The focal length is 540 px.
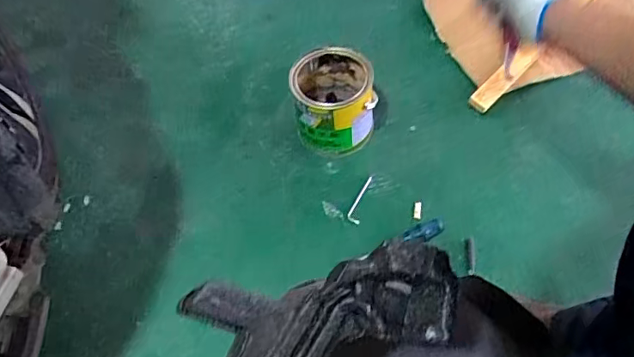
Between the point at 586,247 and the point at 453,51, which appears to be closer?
the point at 586,247

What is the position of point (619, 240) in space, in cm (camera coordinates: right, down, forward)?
(56.1, 11.5, 99.3)

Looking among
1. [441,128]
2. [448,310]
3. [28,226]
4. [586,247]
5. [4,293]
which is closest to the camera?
[448,310]

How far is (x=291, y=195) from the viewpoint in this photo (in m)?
1.030

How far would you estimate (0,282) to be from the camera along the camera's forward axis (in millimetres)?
682

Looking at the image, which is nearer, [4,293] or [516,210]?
[4,293]

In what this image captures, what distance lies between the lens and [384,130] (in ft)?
3.636

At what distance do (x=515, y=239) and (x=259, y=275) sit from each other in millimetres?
474

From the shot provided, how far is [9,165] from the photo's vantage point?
74.1cm

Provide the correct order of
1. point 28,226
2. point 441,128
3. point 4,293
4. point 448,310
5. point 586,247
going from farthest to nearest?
1. point 441,128
2. point 586,247
3. point 28,226
4. point 4,293
5. point 448,310

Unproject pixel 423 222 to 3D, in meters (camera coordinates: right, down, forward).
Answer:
(0.194, 0.081, 0.981)

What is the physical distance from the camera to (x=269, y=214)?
102.2 centimetres

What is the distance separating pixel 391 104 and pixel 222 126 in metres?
0.359

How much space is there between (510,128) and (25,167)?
0.880m

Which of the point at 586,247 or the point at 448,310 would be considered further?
the point at 586,247

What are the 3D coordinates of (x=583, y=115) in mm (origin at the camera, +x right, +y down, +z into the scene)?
(550, -130, 1105)

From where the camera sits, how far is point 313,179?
104.5 cm

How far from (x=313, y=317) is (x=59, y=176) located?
34.30 inches

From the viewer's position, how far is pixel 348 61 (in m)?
1.059

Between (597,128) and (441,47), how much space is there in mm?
364

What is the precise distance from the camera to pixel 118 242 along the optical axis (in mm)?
1015

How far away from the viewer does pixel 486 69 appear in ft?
3.960

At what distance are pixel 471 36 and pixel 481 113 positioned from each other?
0.714ft
